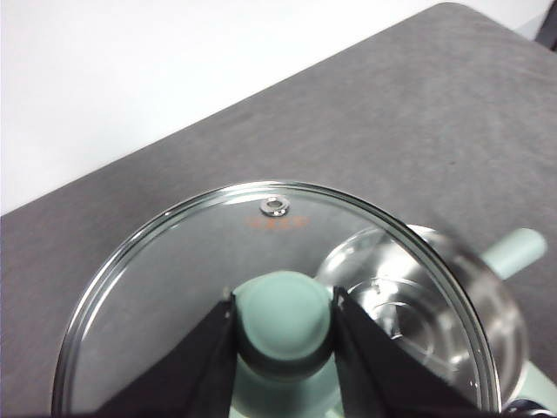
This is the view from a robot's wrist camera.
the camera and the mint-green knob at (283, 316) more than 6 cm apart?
Yes.
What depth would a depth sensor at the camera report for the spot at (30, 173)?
Around 48.2 cm.
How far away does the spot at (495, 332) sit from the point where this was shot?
Around 29.5 cm.
